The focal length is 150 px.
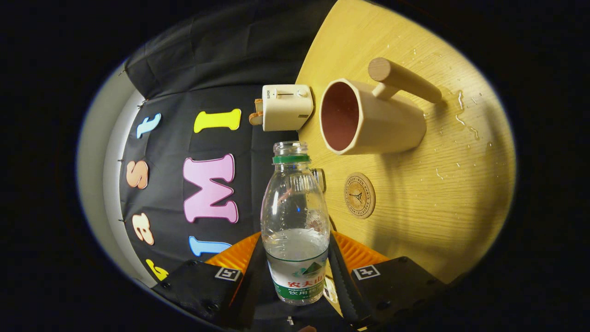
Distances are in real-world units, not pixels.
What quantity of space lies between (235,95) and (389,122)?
0.984 meters

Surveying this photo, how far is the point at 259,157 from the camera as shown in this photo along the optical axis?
26.86 inches

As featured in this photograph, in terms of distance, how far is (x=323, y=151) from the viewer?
0.403 meters

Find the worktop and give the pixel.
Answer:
[438,207]

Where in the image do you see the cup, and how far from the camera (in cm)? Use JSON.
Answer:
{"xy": [368, 118], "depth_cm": 9.5}

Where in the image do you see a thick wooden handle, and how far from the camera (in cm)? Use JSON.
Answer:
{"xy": [403, 79], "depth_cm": 5.8}

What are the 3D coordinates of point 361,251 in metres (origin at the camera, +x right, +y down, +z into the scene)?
(0.046, 0.068, 0.090)

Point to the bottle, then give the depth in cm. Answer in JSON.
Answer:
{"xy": [295, 221], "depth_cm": 10.0}

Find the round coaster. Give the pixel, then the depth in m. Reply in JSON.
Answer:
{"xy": [359, 195], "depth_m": 0.256}

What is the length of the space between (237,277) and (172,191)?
81.7cm

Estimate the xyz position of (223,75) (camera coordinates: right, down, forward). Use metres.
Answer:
(-0.514, -0.752, 0.721)

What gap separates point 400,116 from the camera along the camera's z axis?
0.330 ft

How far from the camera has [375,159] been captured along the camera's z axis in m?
0.217

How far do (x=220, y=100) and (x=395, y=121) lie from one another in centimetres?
100.2

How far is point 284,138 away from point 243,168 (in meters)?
0.261

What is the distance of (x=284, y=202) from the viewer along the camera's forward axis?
0.339ft

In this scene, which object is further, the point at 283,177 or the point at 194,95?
the point at 194,95

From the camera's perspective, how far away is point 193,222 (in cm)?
55.4

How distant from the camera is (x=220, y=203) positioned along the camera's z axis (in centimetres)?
60.0

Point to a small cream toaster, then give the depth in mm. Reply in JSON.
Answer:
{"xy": [286, 107], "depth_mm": 390}

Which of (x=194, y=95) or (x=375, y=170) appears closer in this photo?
(x=375, y=170)

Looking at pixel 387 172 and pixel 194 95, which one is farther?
pixel 194 95

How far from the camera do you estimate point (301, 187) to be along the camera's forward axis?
0.354 ft
